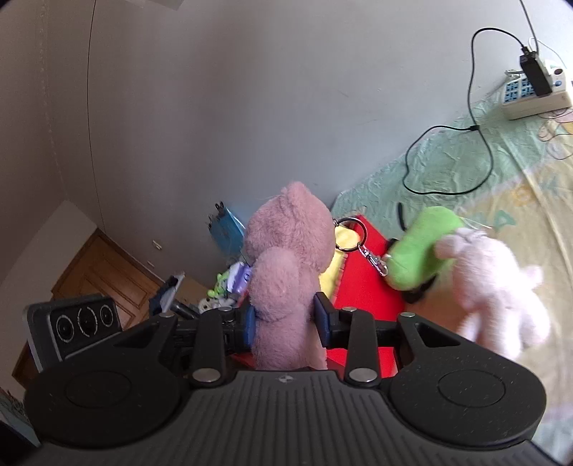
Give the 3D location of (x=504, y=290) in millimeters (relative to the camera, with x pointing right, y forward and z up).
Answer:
(198, 179, -53)

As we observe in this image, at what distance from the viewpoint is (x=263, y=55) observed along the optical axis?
58.3 centimetres

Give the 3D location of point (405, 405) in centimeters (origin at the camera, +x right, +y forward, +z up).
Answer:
(2.5, 4.4, -3.7)

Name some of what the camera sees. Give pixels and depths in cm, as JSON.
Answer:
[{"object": "red box", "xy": [369, 287], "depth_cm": 30.0}, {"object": "white plush", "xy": [498, 287], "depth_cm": 18.3}, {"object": "green plush", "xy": [419, 247], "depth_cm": 29.1}]

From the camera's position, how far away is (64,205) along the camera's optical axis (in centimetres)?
216.8

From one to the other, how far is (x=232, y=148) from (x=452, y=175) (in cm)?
69.3

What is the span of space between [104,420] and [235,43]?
77.3cm

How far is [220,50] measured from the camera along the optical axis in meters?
0.604

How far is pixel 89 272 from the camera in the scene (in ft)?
7.092

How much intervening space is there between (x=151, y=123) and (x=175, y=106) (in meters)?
0.192

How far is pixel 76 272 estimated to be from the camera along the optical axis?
207.2 cm

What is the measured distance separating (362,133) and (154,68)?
28.45 inches

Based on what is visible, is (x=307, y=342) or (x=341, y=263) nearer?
(x=307, y=342)

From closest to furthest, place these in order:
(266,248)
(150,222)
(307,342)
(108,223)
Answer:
(307,342) → (266,248) → (150,222) → (108,223)

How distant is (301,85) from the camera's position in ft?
2.021

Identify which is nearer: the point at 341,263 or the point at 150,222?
the point at 341,263

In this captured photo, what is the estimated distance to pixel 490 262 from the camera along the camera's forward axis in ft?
0.630

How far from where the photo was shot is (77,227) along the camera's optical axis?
7.242ft
